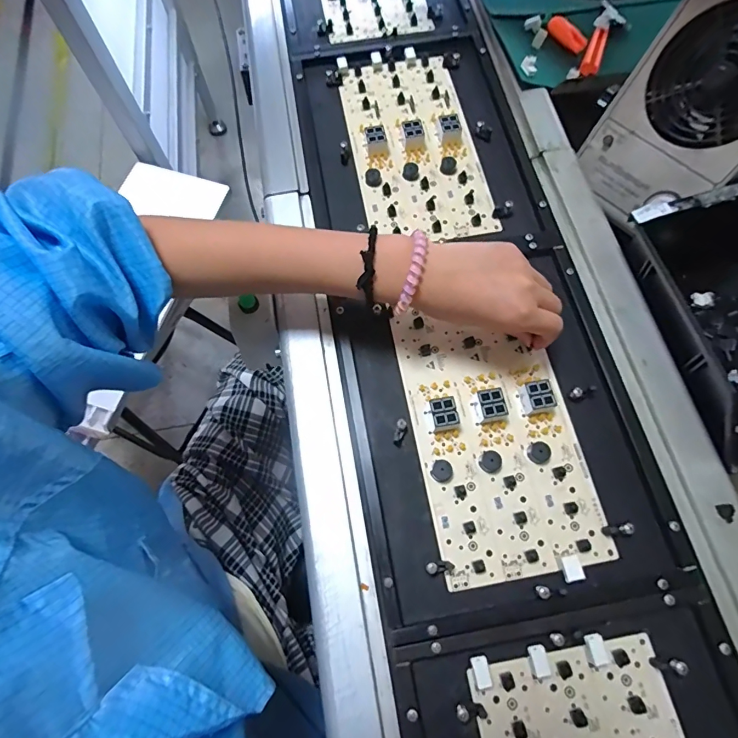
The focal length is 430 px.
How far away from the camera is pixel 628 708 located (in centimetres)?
29.2

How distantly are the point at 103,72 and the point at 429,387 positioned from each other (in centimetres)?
74.7

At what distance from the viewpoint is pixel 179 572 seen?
363 mm

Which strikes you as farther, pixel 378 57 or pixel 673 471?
pixel 378 57

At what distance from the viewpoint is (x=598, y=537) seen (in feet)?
1.088

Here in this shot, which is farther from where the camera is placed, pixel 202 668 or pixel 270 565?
pixel 270 565

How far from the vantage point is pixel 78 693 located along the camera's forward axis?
0.190 m

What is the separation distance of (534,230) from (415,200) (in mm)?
125

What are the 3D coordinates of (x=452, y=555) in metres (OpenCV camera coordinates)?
(0.064, 0.143, 0.329)

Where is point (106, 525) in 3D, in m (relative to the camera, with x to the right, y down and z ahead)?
(-0.182, 0.109, 0.297)

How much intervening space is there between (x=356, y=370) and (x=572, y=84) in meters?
0.424

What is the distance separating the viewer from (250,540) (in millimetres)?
530

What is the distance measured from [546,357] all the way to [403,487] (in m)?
0.175

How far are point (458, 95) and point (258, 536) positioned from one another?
59.5cm

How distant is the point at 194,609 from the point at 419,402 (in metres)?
0.225

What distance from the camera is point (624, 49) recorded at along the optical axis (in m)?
0.525

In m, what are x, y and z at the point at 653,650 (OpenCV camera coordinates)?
(0.202, 0.199, 0.303)

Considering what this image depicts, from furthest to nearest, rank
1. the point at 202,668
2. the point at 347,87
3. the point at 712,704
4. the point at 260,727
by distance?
the point at 347,87 → the point at 260,727 → the point at 712,704 → the point at 202,668

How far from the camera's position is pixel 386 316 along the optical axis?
0.400 metres

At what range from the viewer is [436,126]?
483 millimetres

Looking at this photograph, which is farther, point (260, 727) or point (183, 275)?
point (260, 727)

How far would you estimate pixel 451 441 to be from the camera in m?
0.360

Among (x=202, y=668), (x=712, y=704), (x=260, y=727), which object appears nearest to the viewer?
(x=202, y=668)
